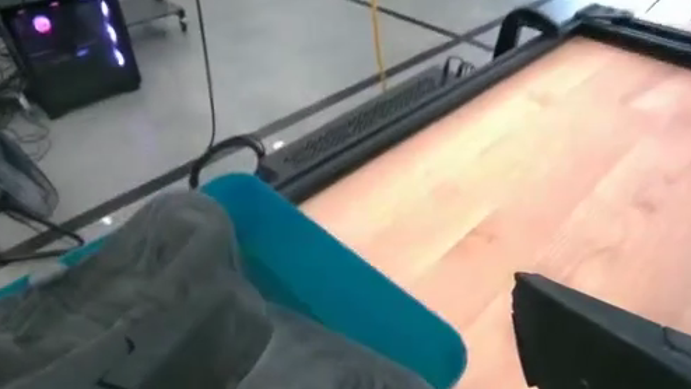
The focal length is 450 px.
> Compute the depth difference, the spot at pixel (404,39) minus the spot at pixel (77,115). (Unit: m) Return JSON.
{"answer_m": 0.7}
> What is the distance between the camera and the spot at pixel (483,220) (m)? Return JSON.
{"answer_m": 0.4}
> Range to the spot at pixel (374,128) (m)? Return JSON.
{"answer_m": 0.4}
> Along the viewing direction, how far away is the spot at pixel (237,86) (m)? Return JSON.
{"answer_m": 2.3}
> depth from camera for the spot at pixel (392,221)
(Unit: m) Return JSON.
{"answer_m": 0.4}
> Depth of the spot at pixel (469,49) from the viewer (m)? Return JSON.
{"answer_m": 2.7}
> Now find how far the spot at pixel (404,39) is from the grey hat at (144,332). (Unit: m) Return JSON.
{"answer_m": 2.9}
